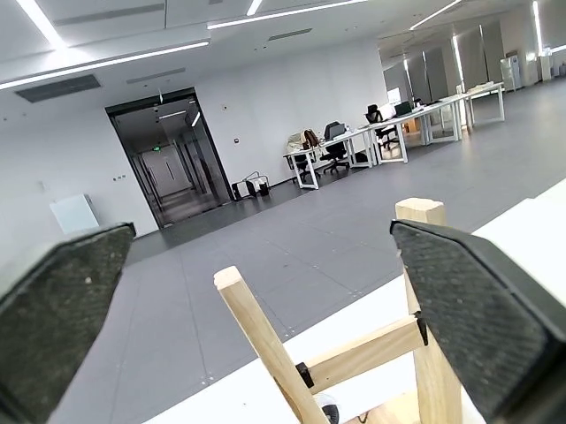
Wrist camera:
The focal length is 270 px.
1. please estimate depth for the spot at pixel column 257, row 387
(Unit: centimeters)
39.5 cm
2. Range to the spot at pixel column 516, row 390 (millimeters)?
46 mm
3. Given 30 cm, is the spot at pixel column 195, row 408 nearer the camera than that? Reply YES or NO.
NO
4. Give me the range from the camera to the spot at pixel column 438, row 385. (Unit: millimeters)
210 mm
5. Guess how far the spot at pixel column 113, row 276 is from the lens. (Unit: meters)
0.080 m
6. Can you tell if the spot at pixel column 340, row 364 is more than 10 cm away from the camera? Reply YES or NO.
YES
